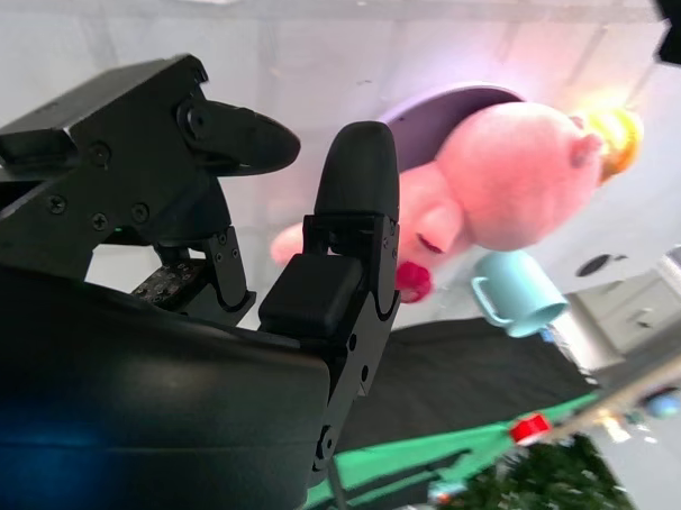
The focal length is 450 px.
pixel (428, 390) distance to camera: 0.951 meters
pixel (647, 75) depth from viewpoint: 0.398 meters
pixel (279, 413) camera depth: 0.078 meters
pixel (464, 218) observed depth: 0.304 meters
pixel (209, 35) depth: 0.243 meters
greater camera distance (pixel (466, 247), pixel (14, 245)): pixel (466, 247)
